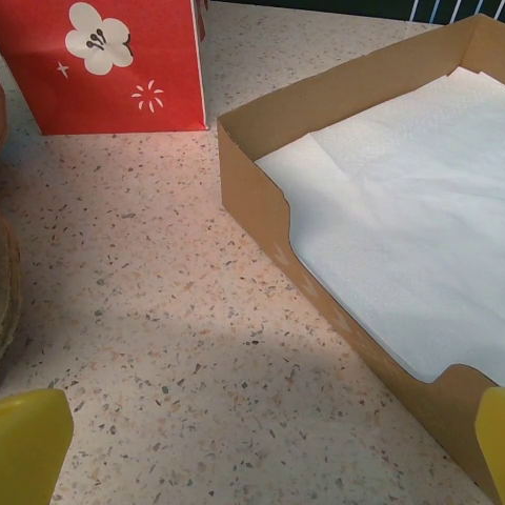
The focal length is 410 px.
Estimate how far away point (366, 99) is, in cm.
25.2
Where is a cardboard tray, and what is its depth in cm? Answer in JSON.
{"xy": [479, 44], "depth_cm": 27.2}
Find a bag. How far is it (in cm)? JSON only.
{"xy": [98, 65], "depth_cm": 23.5}
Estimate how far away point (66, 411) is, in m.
0.093
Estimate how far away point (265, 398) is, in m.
0.170
